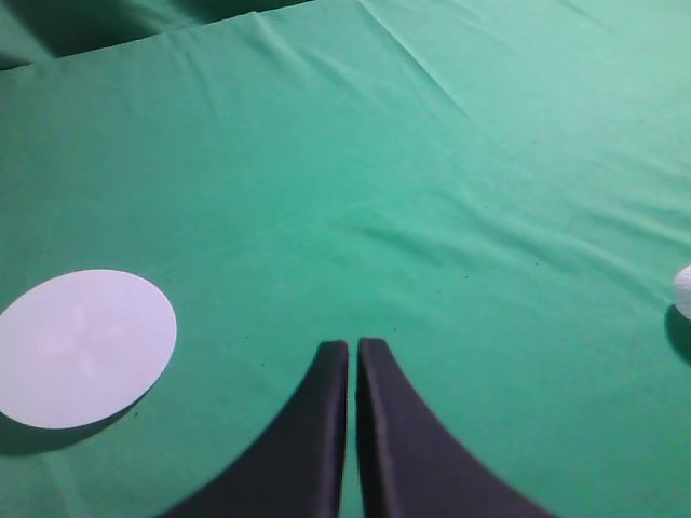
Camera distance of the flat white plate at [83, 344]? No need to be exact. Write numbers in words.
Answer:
Fourteen inches.
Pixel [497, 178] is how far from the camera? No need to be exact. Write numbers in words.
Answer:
Eighteen inches.
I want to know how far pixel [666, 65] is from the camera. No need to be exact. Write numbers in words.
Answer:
Twenty-two inches.
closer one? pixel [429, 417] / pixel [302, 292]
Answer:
Pixel [429, 417].
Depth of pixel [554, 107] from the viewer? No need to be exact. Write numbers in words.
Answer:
Twenty inches.
